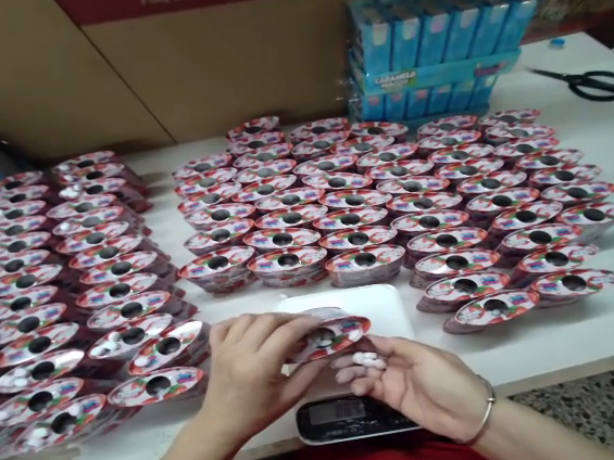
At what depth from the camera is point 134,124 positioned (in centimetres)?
60.4

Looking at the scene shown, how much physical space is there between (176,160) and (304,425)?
22.54 inches

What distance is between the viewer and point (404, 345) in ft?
0.798

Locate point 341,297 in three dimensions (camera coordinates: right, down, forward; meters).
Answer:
(0.040, 0.104, 0.373)

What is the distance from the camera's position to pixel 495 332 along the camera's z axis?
0.346m

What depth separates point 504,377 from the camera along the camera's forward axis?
0.307 meters

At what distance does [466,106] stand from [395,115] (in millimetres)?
116

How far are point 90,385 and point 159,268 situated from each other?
180 mm

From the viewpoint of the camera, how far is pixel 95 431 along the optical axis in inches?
12.55

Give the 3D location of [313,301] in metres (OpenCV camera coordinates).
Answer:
(0.008, 0.112, 0.386)

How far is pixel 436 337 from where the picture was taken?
34.8 centimetres

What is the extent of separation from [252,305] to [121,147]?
1.490ft

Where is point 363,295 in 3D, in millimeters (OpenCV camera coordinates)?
(65, 100, 367)

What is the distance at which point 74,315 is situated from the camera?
40.5 centimetres

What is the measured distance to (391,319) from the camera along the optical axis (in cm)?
34.2

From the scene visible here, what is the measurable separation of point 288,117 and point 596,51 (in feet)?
1.917

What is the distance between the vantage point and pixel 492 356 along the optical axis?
0.326m

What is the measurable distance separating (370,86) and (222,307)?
428 millimetres
